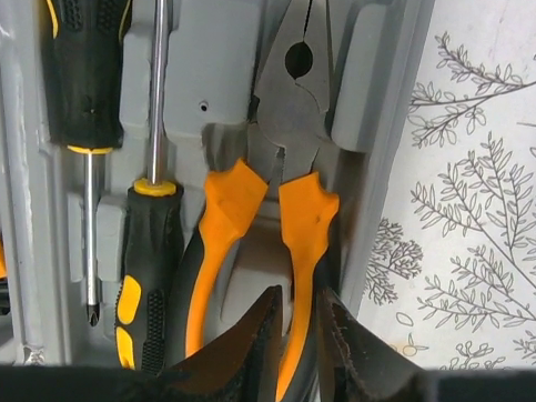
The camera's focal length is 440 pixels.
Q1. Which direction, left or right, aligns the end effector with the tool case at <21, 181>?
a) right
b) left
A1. b

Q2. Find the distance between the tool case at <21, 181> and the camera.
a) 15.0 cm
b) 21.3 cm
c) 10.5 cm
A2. a

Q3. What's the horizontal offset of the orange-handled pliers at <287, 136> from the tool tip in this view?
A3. left: 0.4 cm

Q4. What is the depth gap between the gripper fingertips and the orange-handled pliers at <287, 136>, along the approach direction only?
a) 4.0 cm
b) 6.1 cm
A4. a

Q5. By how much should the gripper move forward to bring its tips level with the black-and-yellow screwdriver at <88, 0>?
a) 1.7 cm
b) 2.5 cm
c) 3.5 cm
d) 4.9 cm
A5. d

